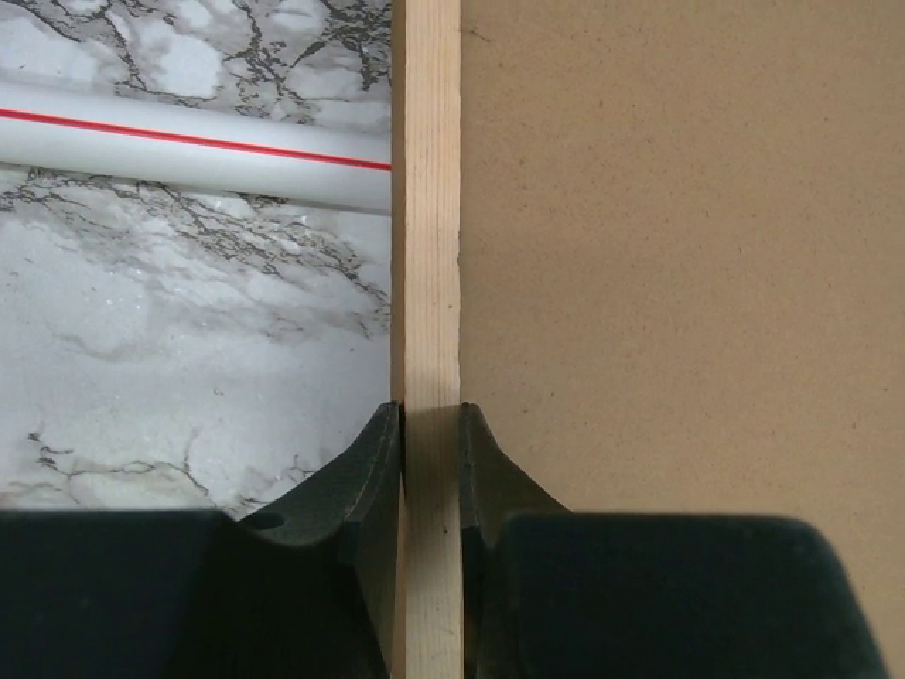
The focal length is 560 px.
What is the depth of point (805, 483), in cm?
19.6
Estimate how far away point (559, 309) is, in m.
0.176
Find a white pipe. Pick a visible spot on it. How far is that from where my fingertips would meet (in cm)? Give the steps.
Where the fingertips would meet: pixel (432, 416), depth ≈ 14.9 cm
White pipe: pixel (51, 128), depth ≈ 16.8 cm
Forward = object depth − fingertip depth = 16.8 − 14.9 = 1.9 cm
Right of the fingertips ≈ -11.7 cm
Down from the fingertips ≈ -8.6 cm
Distance = √(forward² + right² + down²) = √(1.9² + (-11.7)² + (-8.6)²) = 14.6 cm
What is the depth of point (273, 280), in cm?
21.1
